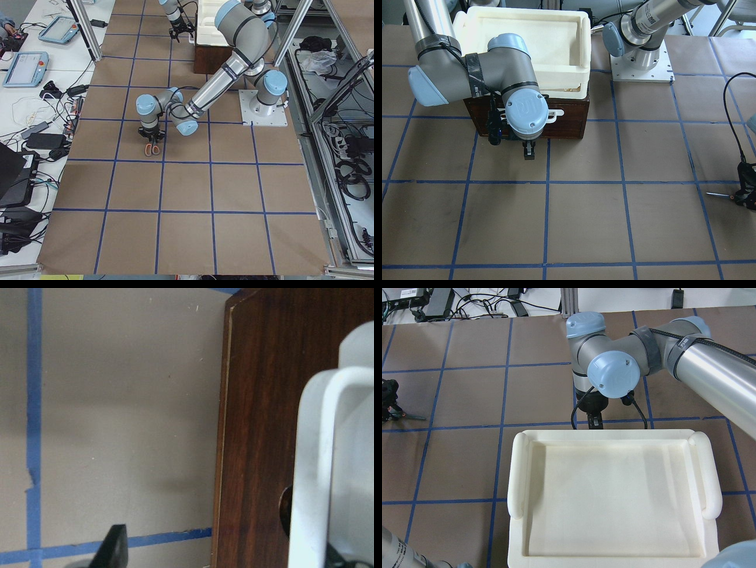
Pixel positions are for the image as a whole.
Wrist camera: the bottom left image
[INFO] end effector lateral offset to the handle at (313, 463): 4.1 cm to the right
